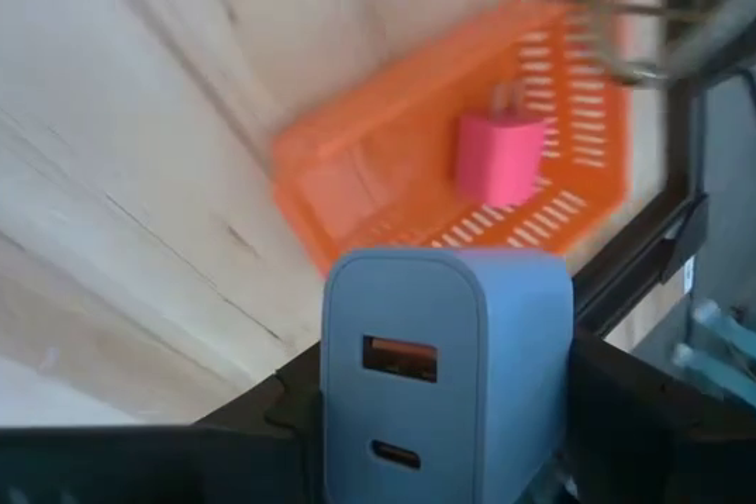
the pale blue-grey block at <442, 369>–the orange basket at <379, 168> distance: 6 inches.
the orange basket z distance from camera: 8 inches.
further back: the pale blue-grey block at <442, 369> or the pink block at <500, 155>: The pink block.
